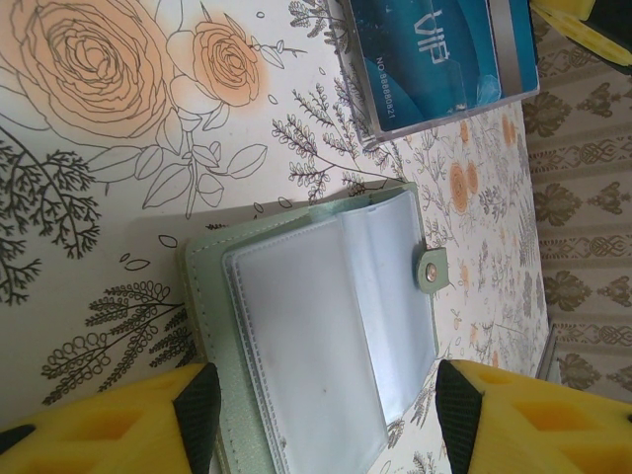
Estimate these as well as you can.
Prompt: left or right to line up w/ the floral cloth located at (163, 122)?
Response: The floral cloth located at (163, 122)? left.

Prompt: Report the distance the floral cloth located at (163, 122) lies ahead of the fingertips along the gripper's heading.
Response: About 3.6 cm, forward only.

Prompt: Based on the wrist camera, what up or down move of the end effector aligns it with the floral cloth located at (163, 122)?
Response: The floral cloth located at (163, 122) is 5.5 cm up.

